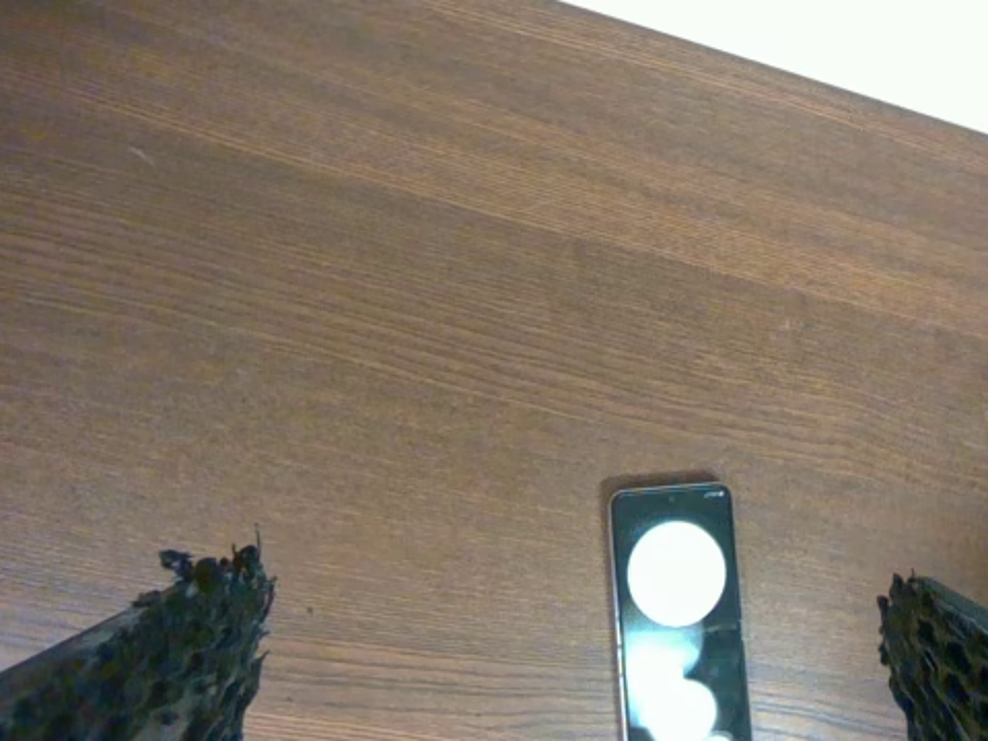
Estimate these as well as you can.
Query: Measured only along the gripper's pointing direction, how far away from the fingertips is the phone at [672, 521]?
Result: 22.9 centimetres.
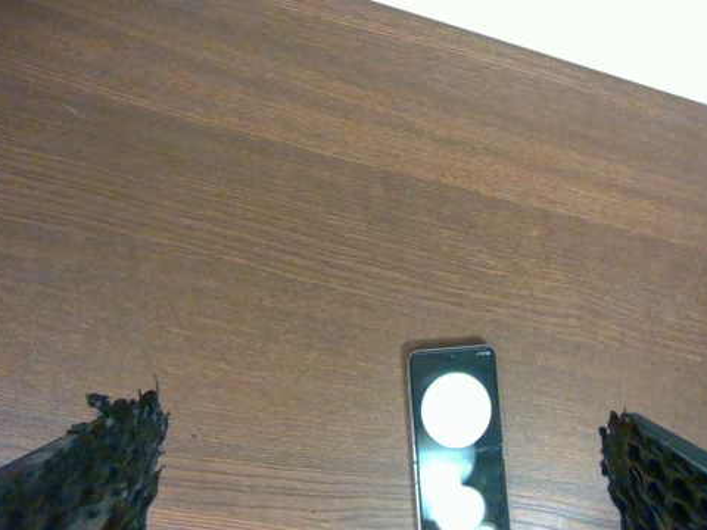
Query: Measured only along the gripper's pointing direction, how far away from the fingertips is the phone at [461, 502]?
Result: 17.5 centimetres.
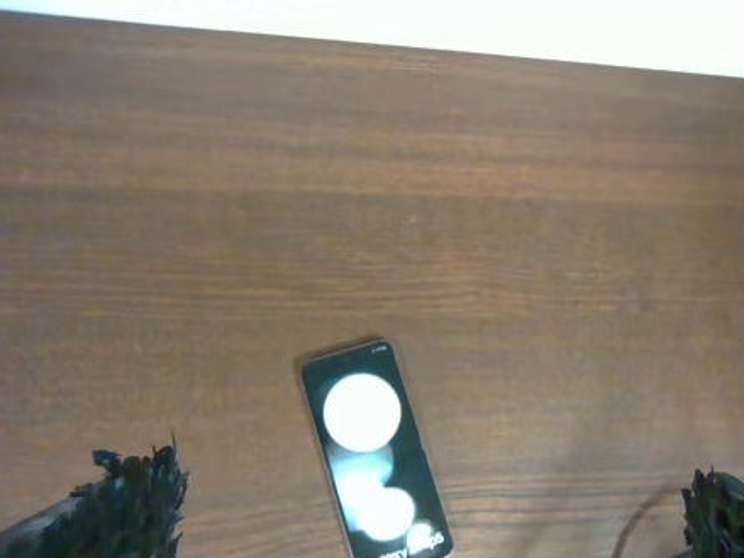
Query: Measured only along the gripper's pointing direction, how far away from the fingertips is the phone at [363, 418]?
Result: 25.7 centimetres.
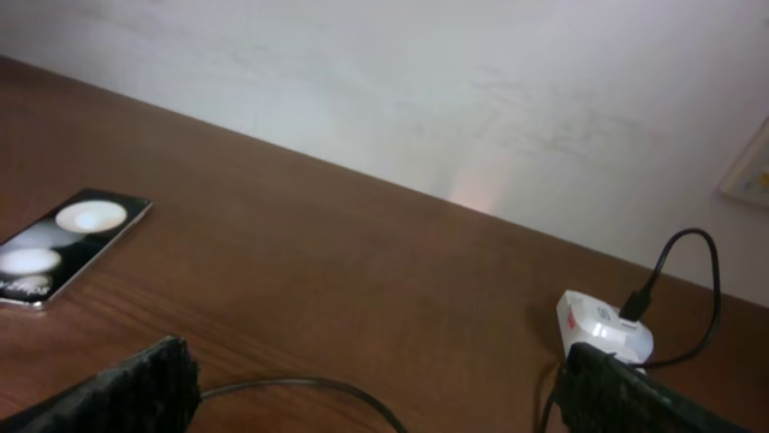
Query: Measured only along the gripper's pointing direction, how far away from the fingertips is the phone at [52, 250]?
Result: 21.2 centimetres.
